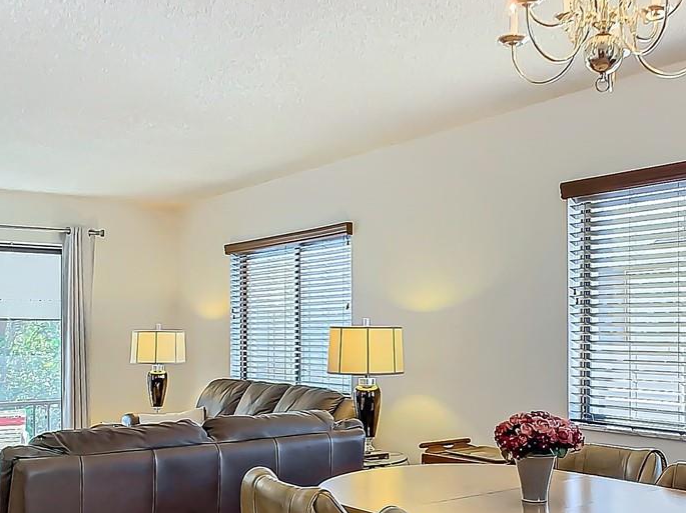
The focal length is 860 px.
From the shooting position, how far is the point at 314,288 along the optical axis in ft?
21.5

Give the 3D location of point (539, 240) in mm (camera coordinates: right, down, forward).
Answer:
(1059, -79, 4530)

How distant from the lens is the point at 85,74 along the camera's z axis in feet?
14.3

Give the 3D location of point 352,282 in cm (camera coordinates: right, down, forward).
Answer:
(8, 20, 607)

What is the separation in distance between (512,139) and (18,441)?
5512 mm

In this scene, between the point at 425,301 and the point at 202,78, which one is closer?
the point at 202,78

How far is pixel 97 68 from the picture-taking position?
14.0ft

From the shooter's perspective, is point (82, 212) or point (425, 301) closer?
point (425, 301)

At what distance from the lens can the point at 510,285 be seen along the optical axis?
4.70m

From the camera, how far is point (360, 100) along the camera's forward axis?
470 centimetres

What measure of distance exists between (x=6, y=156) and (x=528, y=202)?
373cm

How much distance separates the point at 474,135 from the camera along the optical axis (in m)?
5.06

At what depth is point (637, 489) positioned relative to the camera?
2.60 m

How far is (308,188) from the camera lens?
21.8ft

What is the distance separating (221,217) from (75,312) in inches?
61.8

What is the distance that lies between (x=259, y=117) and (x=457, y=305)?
158 centimetres

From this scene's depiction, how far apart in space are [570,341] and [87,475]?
7.84ft

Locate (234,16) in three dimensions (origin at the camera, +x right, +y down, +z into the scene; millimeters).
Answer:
(-409, -931, 3537)

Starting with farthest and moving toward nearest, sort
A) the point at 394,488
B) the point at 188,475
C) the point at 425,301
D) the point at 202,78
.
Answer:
1. the point at 425,301
2. the point at 202,78
3. the point at 188,475
4. the point at 394,488

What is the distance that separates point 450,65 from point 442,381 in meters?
1.98

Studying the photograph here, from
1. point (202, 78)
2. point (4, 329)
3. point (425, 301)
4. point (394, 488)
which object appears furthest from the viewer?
point (4, 329)

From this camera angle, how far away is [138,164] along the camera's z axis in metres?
6.57

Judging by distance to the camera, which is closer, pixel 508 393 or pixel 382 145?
pixel 508 393
